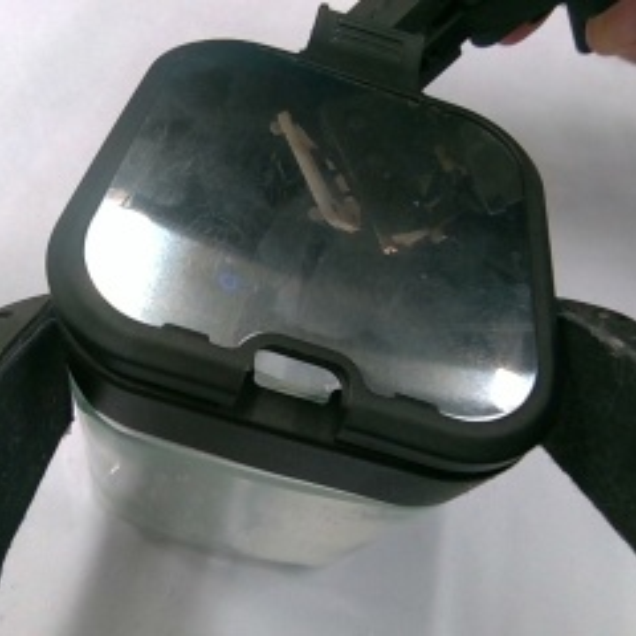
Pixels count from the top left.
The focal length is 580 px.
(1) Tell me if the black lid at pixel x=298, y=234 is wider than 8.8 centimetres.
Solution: No
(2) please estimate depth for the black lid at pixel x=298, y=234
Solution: 83 millimetres
